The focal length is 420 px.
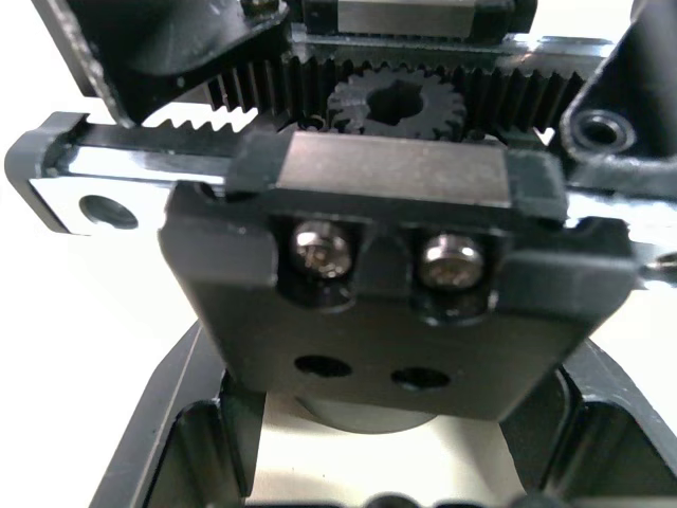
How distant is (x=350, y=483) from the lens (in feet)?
0.263

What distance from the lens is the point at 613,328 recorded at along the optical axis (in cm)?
9.9

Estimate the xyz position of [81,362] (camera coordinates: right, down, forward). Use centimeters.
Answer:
(-5.9, 2.6, 9.4)

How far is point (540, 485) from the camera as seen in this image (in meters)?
0.065

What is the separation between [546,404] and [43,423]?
0.098 metres

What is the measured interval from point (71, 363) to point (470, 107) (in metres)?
0.099

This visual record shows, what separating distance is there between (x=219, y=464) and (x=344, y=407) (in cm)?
2.3

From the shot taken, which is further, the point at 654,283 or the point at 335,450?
the point at 335,450

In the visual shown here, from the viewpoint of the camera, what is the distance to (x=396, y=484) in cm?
8.0

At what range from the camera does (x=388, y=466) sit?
82 millimetres

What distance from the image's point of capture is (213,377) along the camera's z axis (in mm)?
62

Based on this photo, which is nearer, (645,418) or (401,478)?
(645,418)

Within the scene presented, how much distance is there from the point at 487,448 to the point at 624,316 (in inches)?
1.96

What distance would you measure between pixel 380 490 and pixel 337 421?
0.049 feet

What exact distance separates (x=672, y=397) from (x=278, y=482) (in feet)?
0.282

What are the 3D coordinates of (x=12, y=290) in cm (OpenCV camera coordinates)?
(-8.5, 1.0, 10.7)

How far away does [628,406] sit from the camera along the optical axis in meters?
0.057

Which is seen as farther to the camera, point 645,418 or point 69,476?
point 69,476

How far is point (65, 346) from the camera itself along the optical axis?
97mm

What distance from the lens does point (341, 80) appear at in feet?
0.198

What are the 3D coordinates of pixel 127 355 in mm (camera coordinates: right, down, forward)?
(-49, 24, 95)
